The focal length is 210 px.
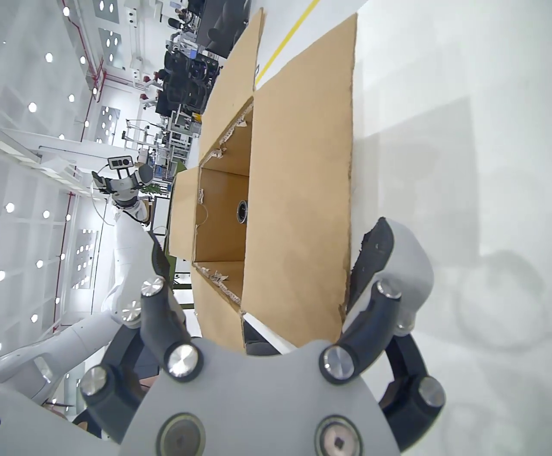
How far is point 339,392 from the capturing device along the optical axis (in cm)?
5.2

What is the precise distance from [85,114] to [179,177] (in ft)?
25.84

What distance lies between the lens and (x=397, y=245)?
79mm

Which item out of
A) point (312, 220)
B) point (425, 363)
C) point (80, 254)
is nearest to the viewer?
point (312, 220)

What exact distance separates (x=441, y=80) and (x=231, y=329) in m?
0.34

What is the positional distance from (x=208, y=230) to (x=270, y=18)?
275.3cm

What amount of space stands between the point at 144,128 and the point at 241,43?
6.61m

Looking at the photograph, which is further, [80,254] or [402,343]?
[80,254]

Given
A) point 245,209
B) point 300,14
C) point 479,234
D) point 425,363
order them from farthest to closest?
point 300,14 → point 245,209 → point 425,363 → point 479,234

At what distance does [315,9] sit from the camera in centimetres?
138.6

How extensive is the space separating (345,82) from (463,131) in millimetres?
148

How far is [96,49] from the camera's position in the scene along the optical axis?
17.525 feet

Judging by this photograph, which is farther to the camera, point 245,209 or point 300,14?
point 300,14

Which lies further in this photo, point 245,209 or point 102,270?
point 102,270

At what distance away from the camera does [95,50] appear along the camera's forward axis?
5.32 meters

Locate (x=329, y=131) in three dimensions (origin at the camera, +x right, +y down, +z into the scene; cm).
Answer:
(3.8, -5.3, 12.5)

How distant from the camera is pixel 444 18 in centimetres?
18.5

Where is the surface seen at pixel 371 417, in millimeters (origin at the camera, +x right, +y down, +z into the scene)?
(27, 51, 47)

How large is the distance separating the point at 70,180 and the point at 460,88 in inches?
279.94

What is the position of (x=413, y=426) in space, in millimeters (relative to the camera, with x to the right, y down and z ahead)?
(43, 61, 52)

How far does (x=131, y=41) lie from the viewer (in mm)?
5284

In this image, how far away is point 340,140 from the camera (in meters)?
0.12

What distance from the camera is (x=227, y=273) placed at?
361 millimetres
